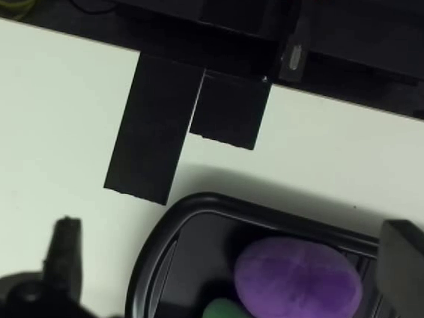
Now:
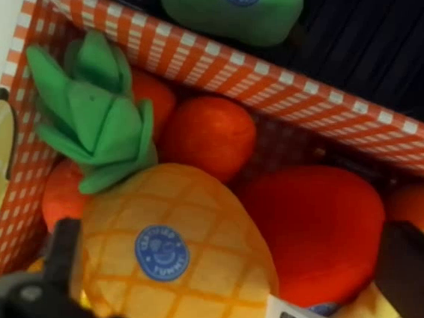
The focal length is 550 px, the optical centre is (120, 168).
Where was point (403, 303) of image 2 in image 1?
on the gripper
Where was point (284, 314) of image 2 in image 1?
out of view
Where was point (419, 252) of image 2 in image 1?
on the gripper
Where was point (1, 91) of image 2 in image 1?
out of view
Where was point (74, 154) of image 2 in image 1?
out of view
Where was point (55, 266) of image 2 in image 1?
on the gripper
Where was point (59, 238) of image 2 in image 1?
on the gripper
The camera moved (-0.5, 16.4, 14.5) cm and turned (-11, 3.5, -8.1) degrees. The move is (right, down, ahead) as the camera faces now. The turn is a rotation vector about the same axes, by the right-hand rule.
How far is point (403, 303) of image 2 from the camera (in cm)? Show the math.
In image 1: it moves with the camera, so can't triangulate
Depth ≈ 14.4 cm
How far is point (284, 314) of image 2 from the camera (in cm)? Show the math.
In image 1: out of view, so can't triangulate
Depth ≈ 20.1 cm
